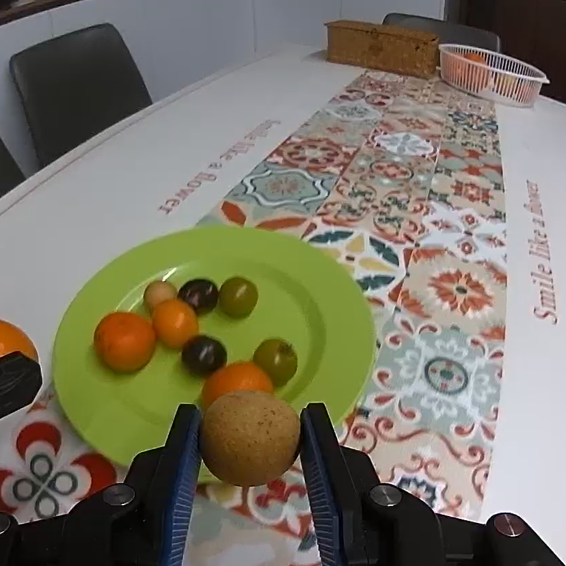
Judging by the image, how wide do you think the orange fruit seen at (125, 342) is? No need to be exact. Probably around 40 millimeters.
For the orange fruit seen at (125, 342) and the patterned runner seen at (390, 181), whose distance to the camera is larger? The patterned runner is the farther one.
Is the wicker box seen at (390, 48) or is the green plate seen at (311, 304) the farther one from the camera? It's the wicker box.
